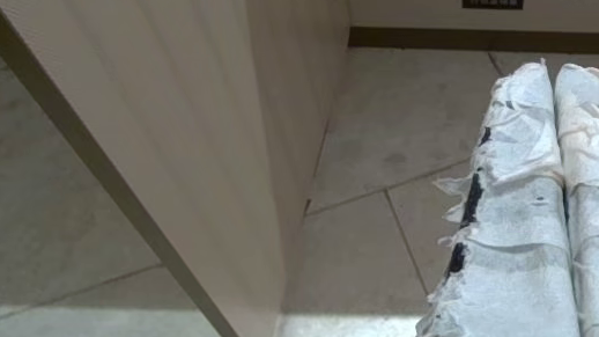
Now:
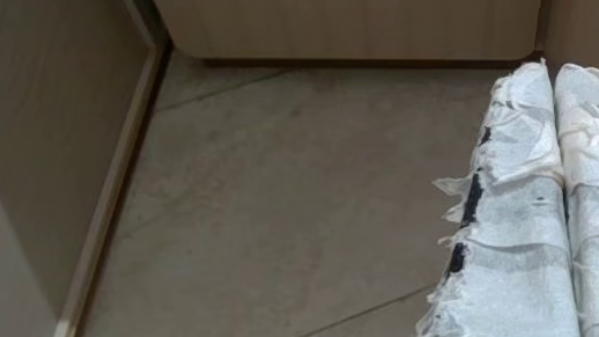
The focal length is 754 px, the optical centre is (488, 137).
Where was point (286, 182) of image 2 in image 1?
[72, 150]
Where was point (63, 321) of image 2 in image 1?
out of view
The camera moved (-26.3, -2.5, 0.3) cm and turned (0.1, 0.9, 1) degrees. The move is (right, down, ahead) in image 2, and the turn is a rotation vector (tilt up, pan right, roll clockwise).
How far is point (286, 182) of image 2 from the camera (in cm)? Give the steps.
Match in image 1: (72, 150)
Lens distortion: small
Without the rotation = (72, 150) rotated by (-0.1, -0.9, -1) degrees = (57, 159)
Disparity in x = 57 − 286 = -229 px
Pixels from centre = 57 − 488 = -431 px
Depth = (focal length × move right − pixels from centre × move ahead) ÷ disparity = (754 × (-26.3) − (-431) × 0.3) ÷ (-229) = (-19830.2 − (-129.3)) ÷ (-229) = -19700.9 ÷ (-229) = 86.0 cm
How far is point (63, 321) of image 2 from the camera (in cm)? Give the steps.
Match in image 1: out of view, so can't triangulate
Depth by eye ≈ 72.0 cm
